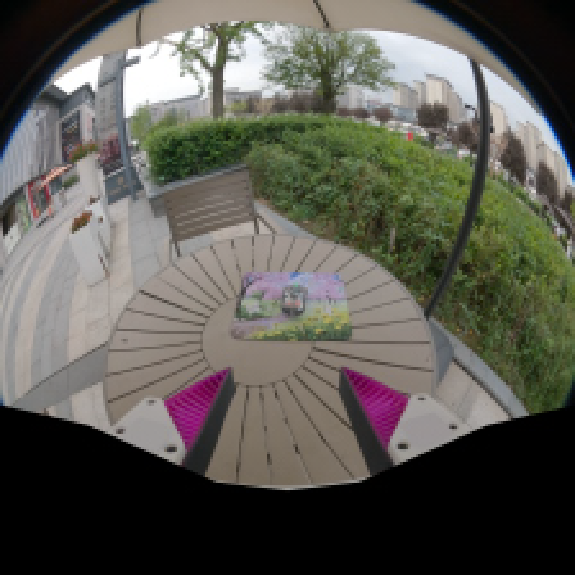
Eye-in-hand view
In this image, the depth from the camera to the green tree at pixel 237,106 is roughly 3867 millimetres.
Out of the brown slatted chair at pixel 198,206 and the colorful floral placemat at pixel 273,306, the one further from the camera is the brown slatted chair.
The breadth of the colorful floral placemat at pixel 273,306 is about 264 millimetres.
